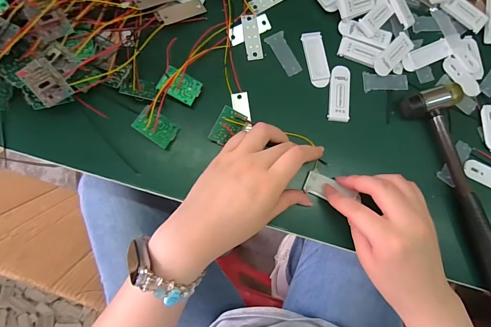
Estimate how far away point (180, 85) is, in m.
0.29
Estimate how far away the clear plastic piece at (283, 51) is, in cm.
32.6
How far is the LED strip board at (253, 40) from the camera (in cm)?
32.3
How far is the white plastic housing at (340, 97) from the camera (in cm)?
32.2
